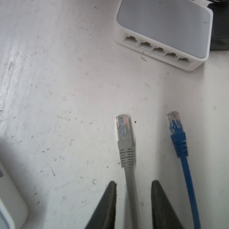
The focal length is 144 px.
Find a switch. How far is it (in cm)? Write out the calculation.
Pixel: (163, 22)
Endpoints: (118, 6), (210, 42)
Apparent size = sqrt((210 - 118)^2 + (42 - 6)^2) = 99 px
True size ≈ 10.3 cm
Depth = focal length * true size / apparent size = 144 * 10.3 / 99 = 15.0 cm
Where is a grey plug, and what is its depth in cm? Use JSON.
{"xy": [124, 132], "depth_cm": 14.0}
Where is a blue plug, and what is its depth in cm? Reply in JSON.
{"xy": [175, 123], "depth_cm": 15.3}
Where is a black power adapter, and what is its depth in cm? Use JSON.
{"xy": [223, 28], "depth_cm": 17.2}
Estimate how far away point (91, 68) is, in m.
0.142
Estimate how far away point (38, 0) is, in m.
0.138
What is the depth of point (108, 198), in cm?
7.6
